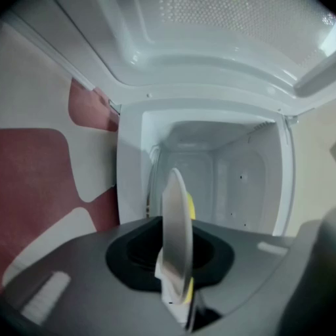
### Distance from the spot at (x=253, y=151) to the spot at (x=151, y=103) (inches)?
approx 7.5 in

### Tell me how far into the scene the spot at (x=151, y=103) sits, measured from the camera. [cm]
9.3 cm from the camera.

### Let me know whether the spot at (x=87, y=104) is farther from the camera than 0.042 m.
yes

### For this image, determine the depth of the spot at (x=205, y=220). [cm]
I'd say 34.5 cm.

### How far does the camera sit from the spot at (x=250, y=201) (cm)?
About 17.0 cm.

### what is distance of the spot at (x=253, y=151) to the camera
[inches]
The camera is 6.0 in from the spot at (x=253, y=151).

